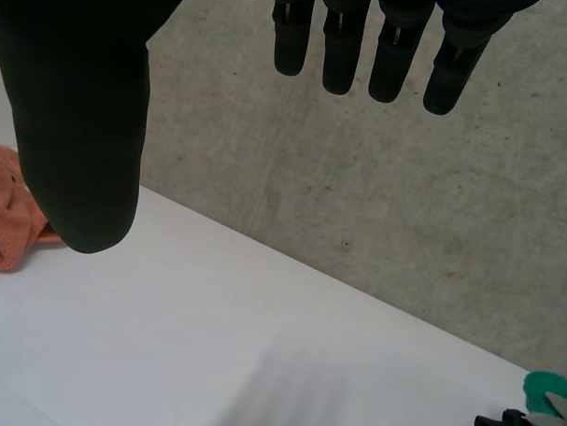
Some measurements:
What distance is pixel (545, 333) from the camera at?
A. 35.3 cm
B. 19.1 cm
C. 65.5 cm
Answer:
C
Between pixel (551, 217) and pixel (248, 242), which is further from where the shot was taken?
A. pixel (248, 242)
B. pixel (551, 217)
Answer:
A
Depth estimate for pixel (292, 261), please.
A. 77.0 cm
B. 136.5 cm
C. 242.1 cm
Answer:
A
